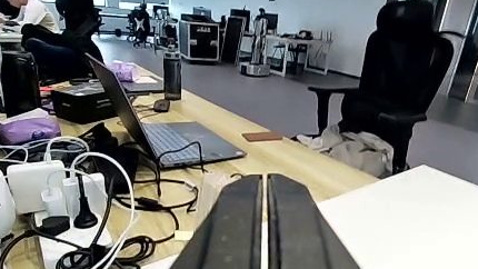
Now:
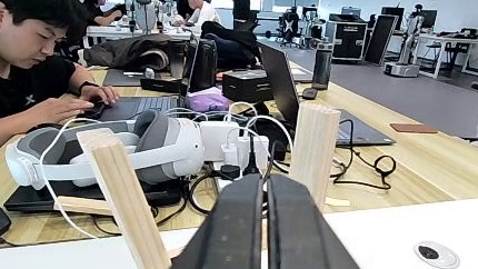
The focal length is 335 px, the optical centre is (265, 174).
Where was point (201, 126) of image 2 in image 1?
[9, 172]
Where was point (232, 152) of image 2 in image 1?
[58, 200]
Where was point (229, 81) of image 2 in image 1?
[61, 98]
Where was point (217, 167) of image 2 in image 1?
[38, 221]
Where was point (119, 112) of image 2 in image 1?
out of view
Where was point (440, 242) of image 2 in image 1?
hidden
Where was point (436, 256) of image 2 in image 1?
out of view
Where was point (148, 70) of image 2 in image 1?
out of view
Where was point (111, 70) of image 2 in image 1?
out of view
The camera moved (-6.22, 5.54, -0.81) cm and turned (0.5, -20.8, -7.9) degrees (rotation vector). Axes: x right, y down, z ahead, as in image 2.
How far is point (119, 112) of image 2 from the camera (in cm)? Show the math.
In image 1: out of view, so can't triangulate
Estimated depth ~ 102.2 cm
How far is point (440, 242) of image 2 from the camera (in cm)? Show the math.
In image 1: hidden, so can't triangulate
Estimated depth ~ 51.2 cm
